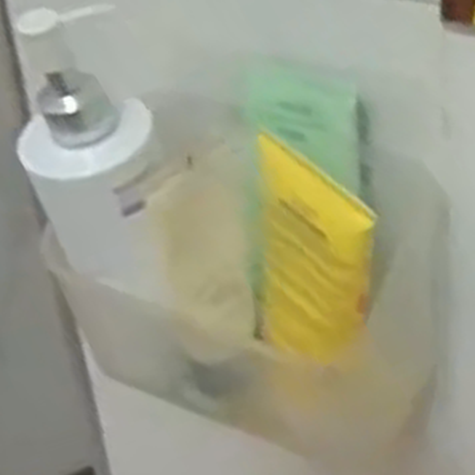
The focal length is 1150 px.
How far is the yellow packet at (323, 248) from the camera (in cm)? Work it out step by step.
Endpoints: (304, 157), (308, 361)
True span ≈ 7.8 cm
Apparent span = √((308 − 304)² + (361 − 157)²) = 204 px
Distance = focal length × true span / apparent span = 1150 × 7.8 / 204 = 44.0 cm
